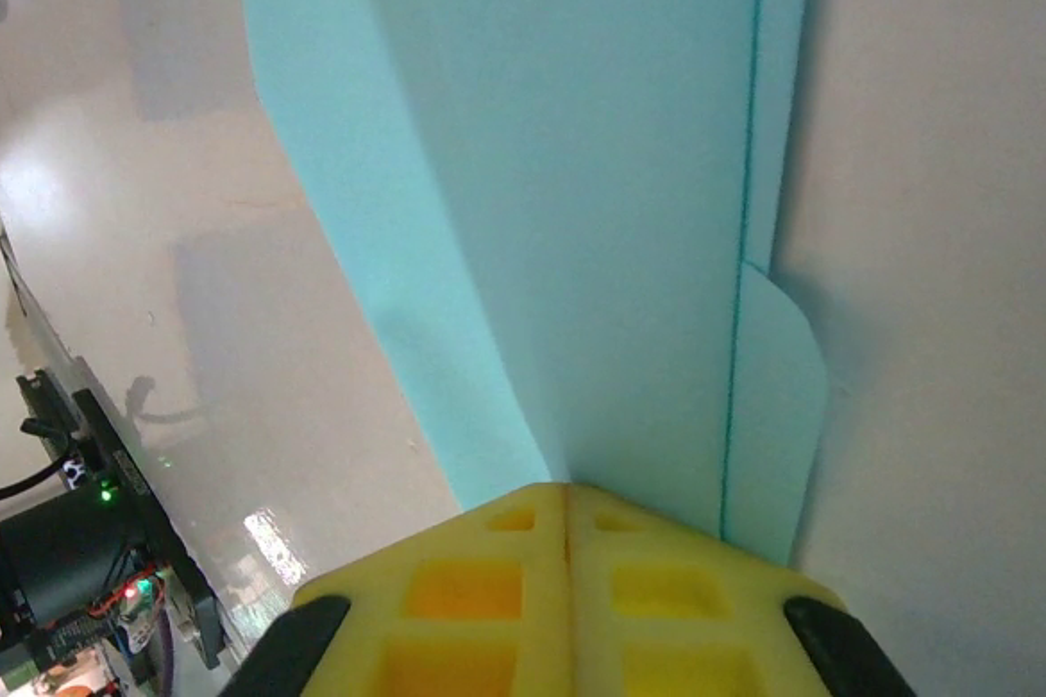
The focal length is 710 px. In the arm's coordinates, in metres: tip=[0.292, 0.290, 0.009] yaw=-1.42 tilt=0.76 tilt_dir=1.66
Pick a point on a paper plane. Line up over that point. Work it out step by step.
Paper plane: at (580, 161)
Going straight down, the gripper lands at: (579, 511)
Error right in the image ~ -0.001 m
Error up in the image ~ 0.049 m
Image right, in the arm's axes = (cos(yaw), sin(yaw)) = (cos(-1.42), sin(-1.42)) = (0.150, -0.989)
Image up, in the arm's axes = (-sin(yaw), cos(yaw)) = (0.989, 0.150)
Move = error right * image right + error up * image up = -0.001 * (0.150, -0.989) + 0.049 * (0.989, 0.150) = (0.048, 0.008) m
Target = tip + move = (0.292, 0.290) + (0.048, 0.008) = (0.340, 0.298) m
Length of the move = sqrt(0.048**2 + 0.008**2) = 0.049 m
Lined up already (within 0.02 m)? 0.049 >= 0.02, so no
